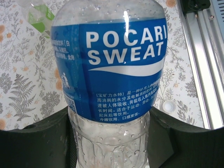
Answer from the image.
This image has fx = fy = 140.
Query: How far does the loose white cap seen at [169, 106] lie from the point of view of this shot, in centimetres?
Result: The distance from the camera to the loose white cap seen at [169, 106] is 33.9 cm.
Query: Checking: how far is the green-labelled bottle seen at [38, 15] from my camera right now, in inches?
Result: From the lens, the green-labelled bottle seen at [38, 15] is about 13.9 in away.
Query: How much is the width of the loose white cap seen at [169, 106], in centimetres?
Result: To fit around the loose white cap seen at [169, 106], the fingers should spread 3.0 cm.
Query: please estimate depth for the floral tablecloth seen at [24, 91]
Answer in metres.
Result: The floral tablecloth seen at [24, 91] lies at roughly 0.434 m from the camera.
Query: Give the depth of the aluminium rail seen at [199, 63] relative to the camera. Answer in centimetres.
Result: From the viewpoint of this photo, the aluminium rail seen at [199, 63] is 35.3 cm away.
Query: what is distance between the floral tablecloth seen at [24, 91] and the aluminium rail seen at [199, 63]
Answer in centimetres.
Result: The vector from the floral tablecloth seen at [24, 91] to the aluminium rail seen at [199, 63] has a length of 51.8 cm.
